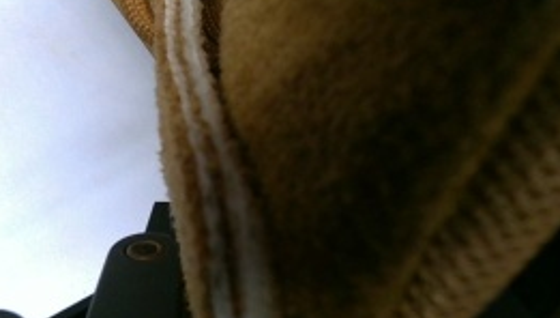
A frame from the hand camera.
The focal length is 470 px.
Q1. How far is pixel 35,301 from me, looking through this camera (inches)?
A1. 7.2 in

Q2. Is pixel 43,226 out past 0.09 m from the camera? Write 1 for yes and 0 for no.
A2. 1

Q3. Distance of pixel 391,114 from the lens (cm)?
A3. 5.2 cm

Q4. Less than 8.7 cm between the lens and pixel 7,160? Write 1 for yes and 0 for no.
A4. 0

